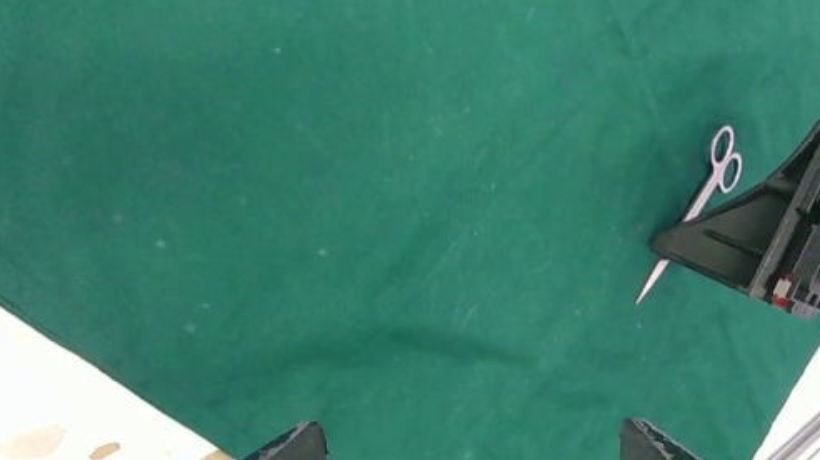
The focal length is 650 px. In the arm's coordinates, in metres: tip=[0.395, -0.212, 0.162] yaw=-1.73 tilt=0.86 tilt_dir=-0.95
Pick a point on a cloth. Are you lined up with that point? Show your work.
Cloth: pixel (344, 172)
Spot straight below the gripper: (249, 304)
Offset right in the image ≈ 0.043 m
Offset up in the image ≈ 0.048 m
Image right, in the arm's axes = (cos(yaw), sin(yaw)) = (cos(-1.73), sin(-1.73)) = (-0.159, -0.987)
Image up, in the arm's axes = (-sin(yaw), cos(yaw)) = (0.987, -0.159)
Move = offset right · image right + offset up · image up = 0.043 · (-0.159, -0.987) + 0.048 · (0.987, -0.159) = (0.041, -0.050) m
New position = tip + move = (0.395, -0.212) + (0.041, -0.050) = (0.436, -0.262) m
Distance to move = √(0.041² + (-0.050)²) = 0.065 m
Lined up (within 0.02 m)? 0.065 ≥ 0.02, so no
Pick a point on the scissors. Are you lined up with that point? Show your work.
Scissors: pixel (725, 160)
Spot straight below the gripper: (249, 304)
Offset right in the image ≈ 0.330 m
Offset up in the image ≈ 0.049 m
Image right, in the arm's axes = (cos(yaw), sin(yaw)) = (cos(-1.73), sin(-1.73)) = (-0.159, -0.987)
Image up, in the arm's axes = (-sin(yaw), cos(yaw)) = (0.987, -0.159)
Move = offset right · image right + offset up · image up = 0.330 · (-0.159, -0.987) + 0.049 · (0.987, -0.159) = (-0.004, -0.334) m
New position = tip + move = (0.395, -0.212) + (-0.004, -0.334) = (0.391, -0.546) m
Distance to move = √((-0.004)² + (-0.334)²) = 0.334 m
Lined up (within 0.02 m)? 0.334 ≥ 0.02, so no
